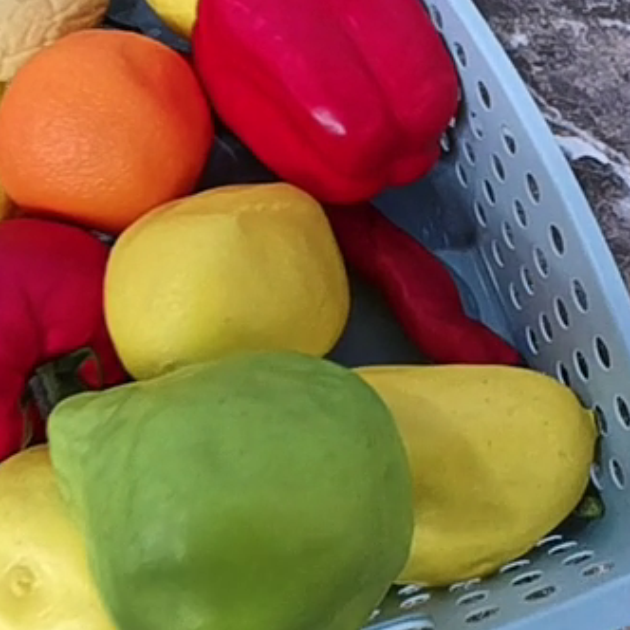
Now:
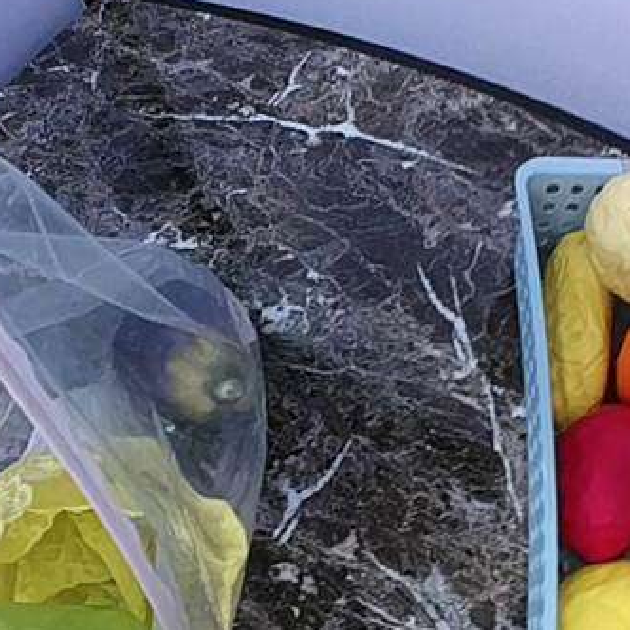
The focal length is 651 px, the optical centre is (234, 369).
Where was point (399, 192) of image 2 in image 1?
out of view
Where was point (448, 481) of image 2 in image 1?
out of view
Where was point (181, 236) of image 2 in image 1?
out of view
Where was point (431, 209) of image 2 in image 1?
out of view
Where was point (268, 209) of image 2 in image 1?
out of view
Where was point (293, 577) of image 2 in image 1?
out of view
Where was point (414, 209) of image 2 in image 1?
out of view
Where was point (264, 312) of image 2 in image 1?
out of view
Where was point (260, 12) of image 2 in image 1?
out of view
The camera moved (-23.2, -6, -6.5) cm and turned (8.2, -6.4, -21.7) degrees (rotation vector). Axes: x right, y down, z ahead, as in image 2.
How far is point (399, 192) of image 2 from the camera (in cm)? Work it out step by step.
Same point in image 1: out of view, so can't triangulate
Depth: about 42.6 cm
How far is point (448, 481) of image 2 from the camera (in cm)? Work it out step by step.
Same point in image 1: out of view, so can't triangulate
Depth: about 34.4 cm
